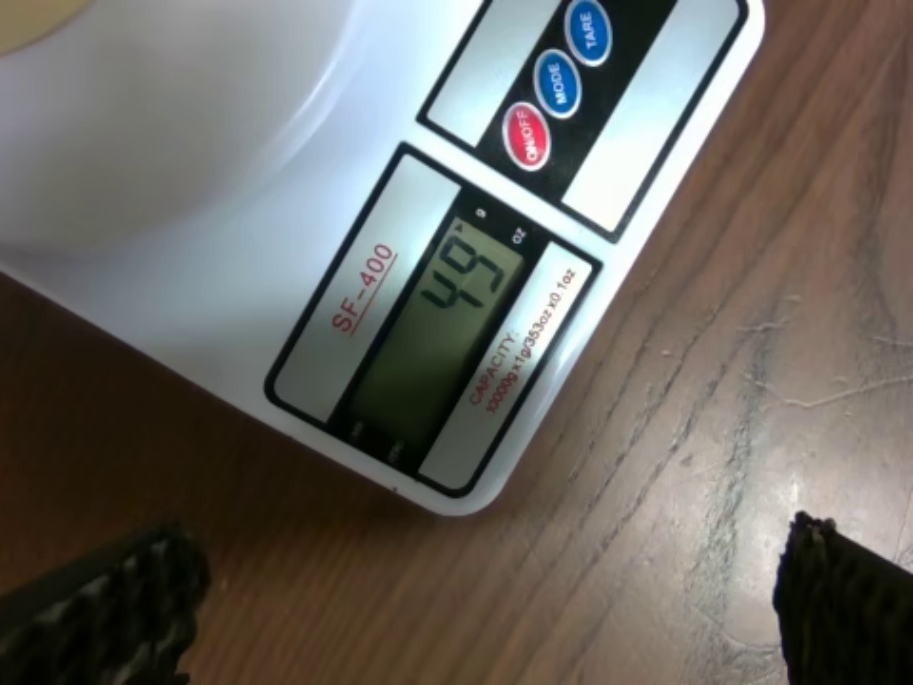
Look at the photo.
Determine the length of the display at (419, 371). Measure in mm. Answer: 53 millimeters
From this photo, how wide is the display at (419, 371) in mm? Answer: 20 millimeters
